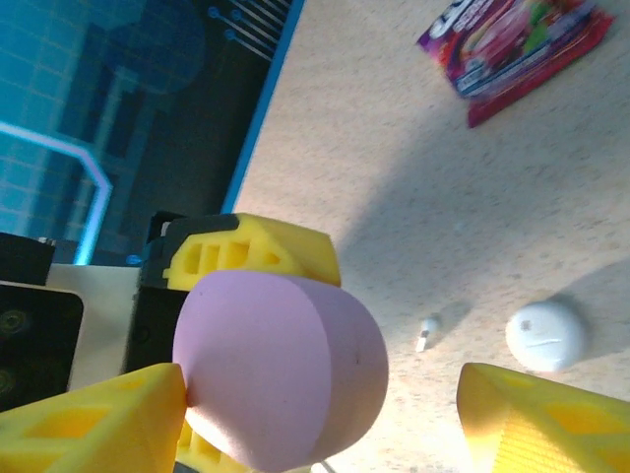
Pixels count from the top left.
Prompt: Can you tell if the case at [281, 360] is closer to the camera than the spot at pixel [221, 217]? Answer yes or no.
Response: Yes

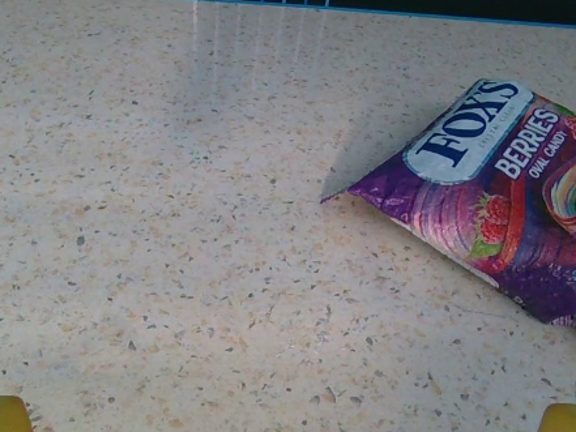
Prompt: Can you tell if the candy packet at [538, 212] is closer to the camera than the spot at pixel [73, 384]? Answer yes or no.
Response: No

